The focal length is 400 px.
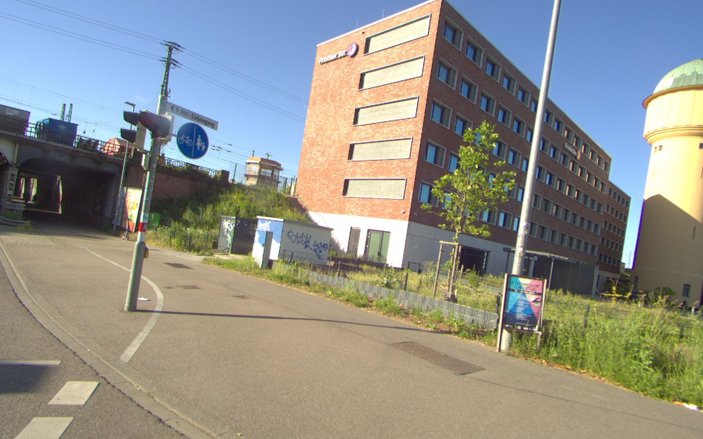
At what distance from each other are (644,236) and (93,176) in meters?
76.5

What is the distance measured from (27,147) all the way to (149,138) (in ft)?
93.6

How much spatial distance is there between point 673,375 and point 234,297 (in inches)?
306

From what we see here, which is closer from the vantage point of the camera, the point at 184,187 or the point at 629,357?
the point at 629,357

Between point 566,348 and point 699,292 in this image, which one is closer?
point 566,348

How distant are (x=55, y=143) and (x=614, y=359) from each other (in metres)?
33.6

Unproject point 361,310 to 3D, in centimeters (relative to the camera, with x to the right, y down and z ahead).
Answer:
(22, 193, 871)

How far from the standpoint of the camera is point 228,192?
34.9 meters

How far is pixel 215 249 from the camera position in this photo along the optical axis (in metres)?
21.9

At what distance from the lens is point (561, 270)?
115 feet

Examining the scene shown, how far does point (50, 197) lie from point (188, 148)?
62.4 m

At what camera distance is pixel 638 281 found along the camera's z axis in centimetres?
6437

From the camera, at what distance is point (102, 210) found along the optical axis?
32316 mm

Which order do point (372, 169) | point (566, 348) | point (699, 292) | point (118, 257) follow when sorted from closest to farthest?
point (566, 348), point (118, 257), point (372, 169), point (699, 292)

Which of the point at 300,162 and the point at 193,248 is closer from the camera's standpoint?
the point at 193,248

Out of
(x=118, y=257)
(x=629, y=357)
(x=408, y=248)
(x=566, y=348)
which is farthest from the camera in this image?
(x=408, y=248)

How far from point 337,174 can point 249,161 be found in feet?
139

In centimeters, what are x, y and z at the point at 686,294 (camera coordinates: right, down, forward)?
(5405, 1164, 6536)

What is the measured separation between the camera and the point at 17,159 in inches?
1055

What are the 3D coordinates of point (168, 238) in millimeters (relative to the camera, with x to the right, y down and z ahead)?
(-9894, 995, 21501)

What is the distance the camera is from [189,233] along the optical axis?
24546 millimetres

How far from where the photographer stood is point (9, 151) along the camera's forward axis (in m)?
26.6

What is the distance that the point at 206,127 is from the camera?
7.09 metres
